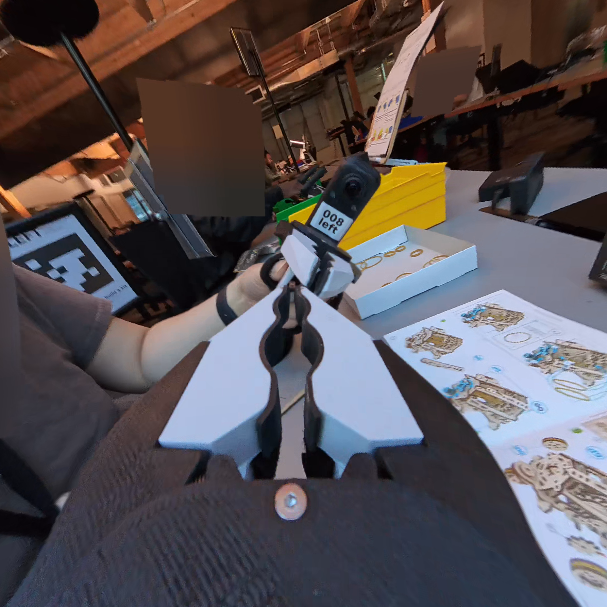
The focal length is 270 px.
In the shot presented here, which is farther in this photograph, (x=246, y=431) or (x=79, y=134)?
(x=79, y=134)

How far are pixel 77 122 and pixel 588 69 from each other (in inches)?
239.63

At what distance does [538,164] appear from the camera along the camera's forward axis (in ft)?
1.516

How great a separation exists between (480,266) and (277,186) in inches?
41.52

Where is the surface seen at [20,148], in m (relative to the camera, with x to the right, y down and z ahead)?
(-4.600, -2.491, 4.362)

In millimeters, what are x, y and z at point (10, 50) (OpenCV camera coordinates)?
(-3081, -2639, 2845)

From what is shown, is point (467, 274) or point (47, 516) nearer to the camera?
point (47, 516)

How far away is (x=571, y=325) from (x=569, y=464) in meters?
0.130

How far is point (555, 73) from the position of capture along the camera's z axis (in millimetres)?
1789

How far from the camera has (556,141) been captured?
2.815 meters

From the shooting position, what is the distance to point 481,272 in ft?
1.174

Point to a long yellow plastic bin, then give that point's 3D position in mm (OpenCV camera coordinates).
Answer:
(403, 196), at (176, -189, 499)

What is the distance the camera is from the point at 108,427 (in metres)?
0.308

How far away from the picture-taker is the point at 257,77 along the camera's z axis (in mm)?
2292

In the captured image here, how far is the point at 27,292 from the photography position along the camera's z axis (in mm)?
312

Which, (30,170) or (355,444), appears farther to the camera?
(30,170)

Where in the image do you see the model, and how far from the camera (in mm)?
(492, 400), 209 mm

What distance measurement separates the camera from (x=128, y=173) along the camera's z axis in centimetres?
77.6

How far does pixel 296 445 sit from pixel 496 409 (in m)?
0.162
